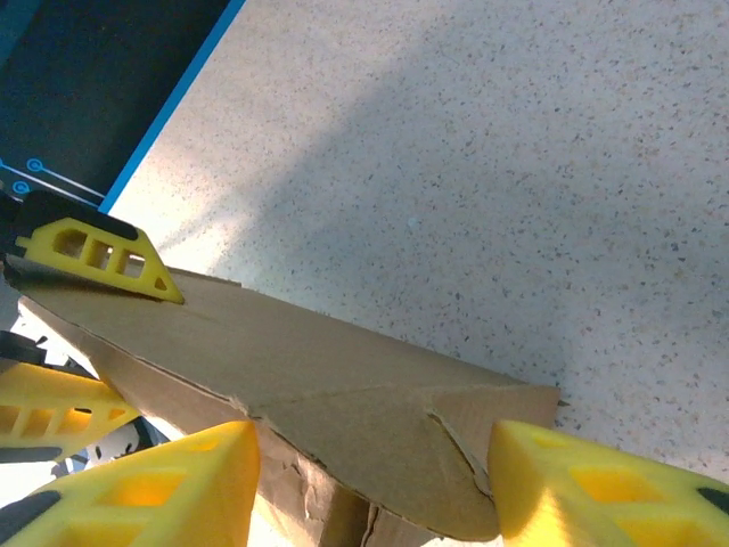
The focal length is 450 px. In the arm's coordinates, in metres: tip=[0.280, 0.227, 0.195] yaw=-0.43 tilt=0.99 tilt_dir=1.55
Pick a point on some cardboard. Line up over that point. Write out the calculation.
Cardboard: at (376, 422)
Going straight down, the gripper lands at: (372, 443)
Error right in the picture ≈ -0.001 m
Error up in the picture ≈ 0.005 m
Picture right, in the arm's axes = (cos(yaw), sin(yaw)) = (cos(-0.43), sin(-0.43)) = (0.909, -0.417)
Picture up, in the arm's axes = (-sin(yaw), cos(yaw)) = (0.417, 0.909)
Move = error right * picture right + error up * picture up = -0.001 * (0.909, -0.417) + 0.005 * (0.417, 0.909) = (0.001, 0.005) m
Target = tip + move = (0.280, 0.227) + (0.001, 0.005) = (0.281, 0.232) m
Distance to move = sqrt(0.001^2 + 0.005^2) = 0.005 m
Lined up to begin with (within 0.02 m)? 0.005 < 0.02, so yes
